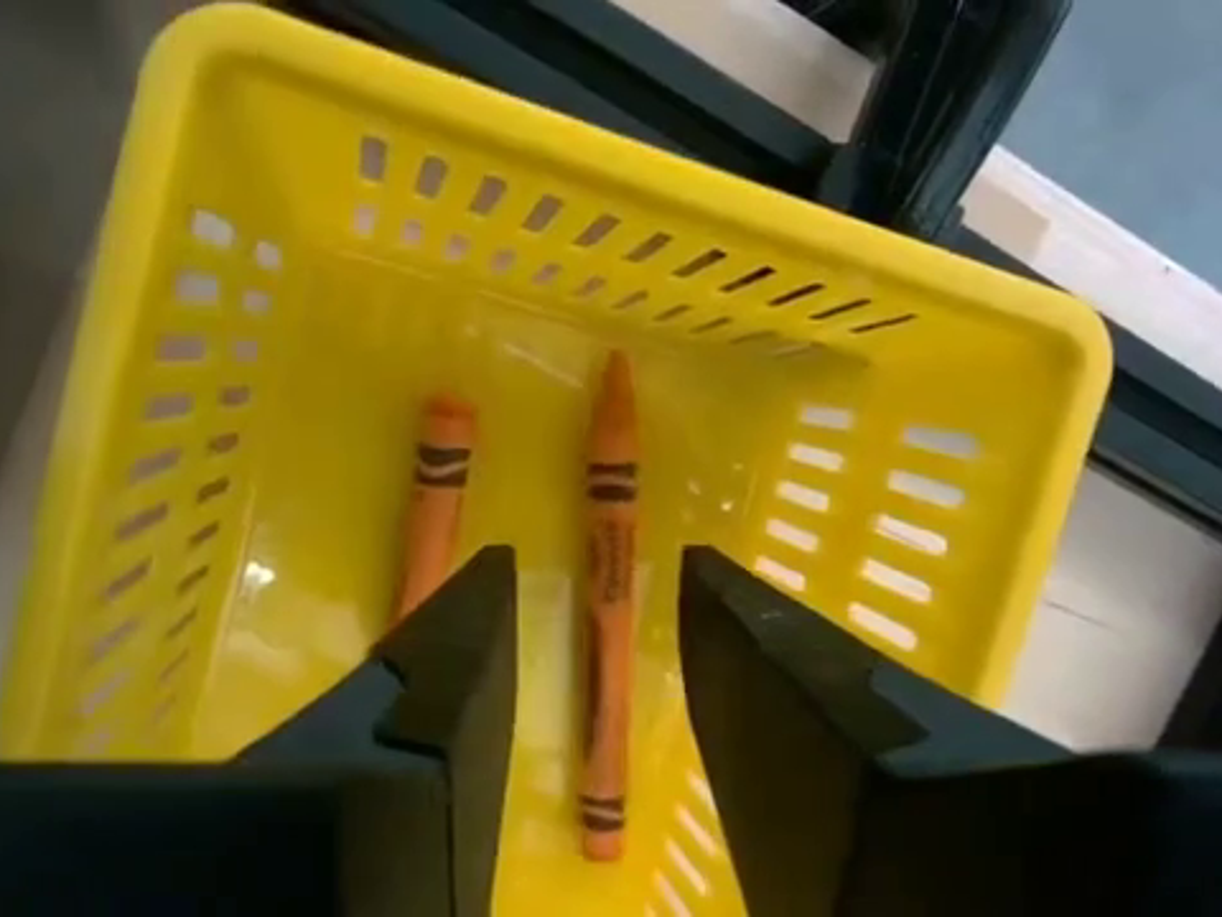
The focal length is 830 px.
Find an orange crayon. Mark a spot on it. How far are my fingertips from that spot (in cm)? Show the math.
Where the fingertips would meet: pixel (619, 594), depth ≈ 10.9 cm
Orange crayon: pixel (612, 436), depth ≈ 14.5 cm
Ahead = object depth - fingertip depth = 14.5 - 10.9 = 3.6 cm
Right of the fingertips ≈ 0.2 cm
Down from the fingertips ≈ -2.1 cm
Distance = √(ahead² + right² + down²) = √(3.6² + 0.2² + (-2.1)²) = 4.2 cm
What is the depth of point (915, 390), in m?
0.13
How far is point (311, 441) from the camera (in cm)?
14.0
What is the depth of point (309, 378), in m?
0.14
